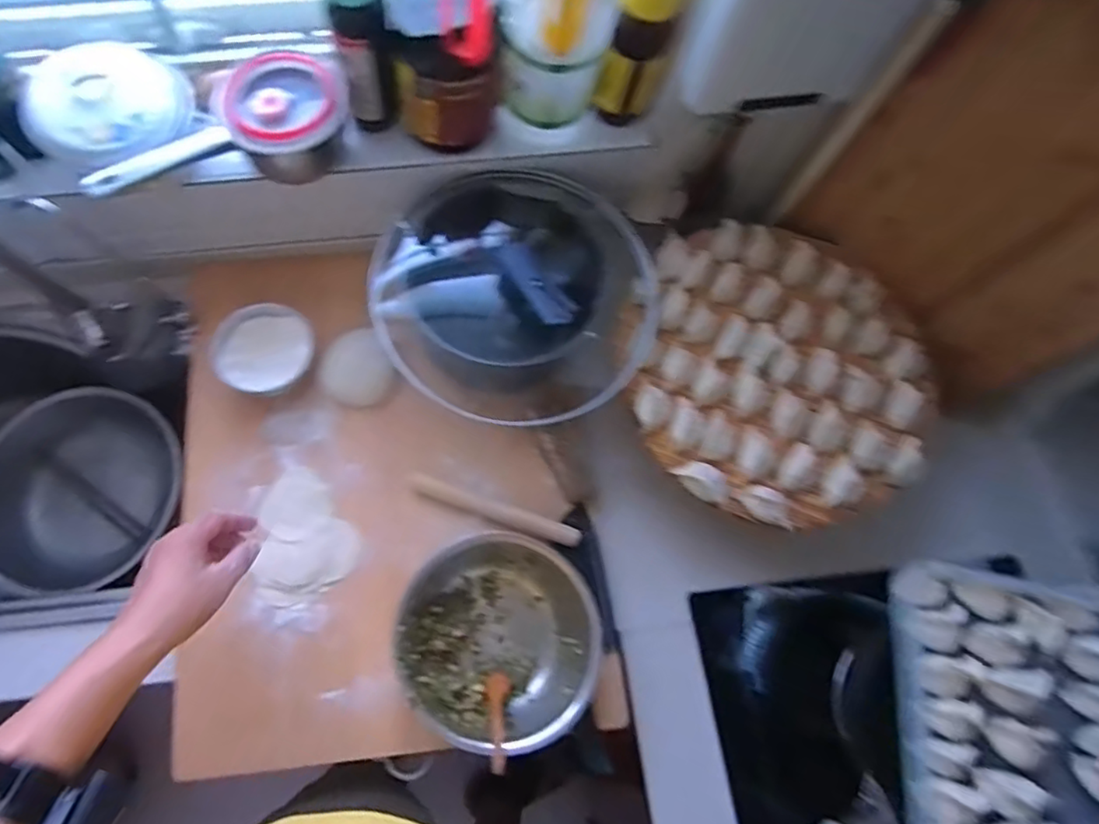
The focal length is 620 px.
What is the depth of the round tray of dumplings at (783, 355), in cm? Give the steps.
Edge pixels: (787, 230), (787, 530)
Physical size: about 35.8 cm
Size in pixels = 530 - 230 = 300 px
Depth = focal length * physical size / size in pixels = 620 * 35.8 / 300 = 74.0 cm
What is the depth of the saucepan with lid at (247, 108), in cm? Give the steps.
Edge pixels: (82, 178), (335, 161)
Physical size: about 28.4 cm
Size in pixels = sqrt((335 - 82)^2 + (178 - 161)^2) = 254 px
Depth = focal length * physical size / size in pixels = 620 * 28.4 / 254 = 69.3 cm
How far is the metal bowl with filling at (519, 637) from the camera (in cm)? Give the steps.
Edge pixels: (507, 532), (507, 759)
Physical size: about 25.1 cm
Size in pixels = 759 - 532 = 227 px
Depth = focal length * physical size / size in pixels = 620 * 25.1 / 227 = 68.6 cm
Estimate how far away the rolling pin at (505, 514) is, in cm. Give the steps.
Edge pixels: (408, 480), (580, 541)
Physical size: about 22.3 cm
Size in pixels = sqrt((580 - 408)^2 + (541 - 480)^2) = 182 px
Depth = focal length * physical size / size in pixels = 620 * 22.3 / 182 = 76.0 cm
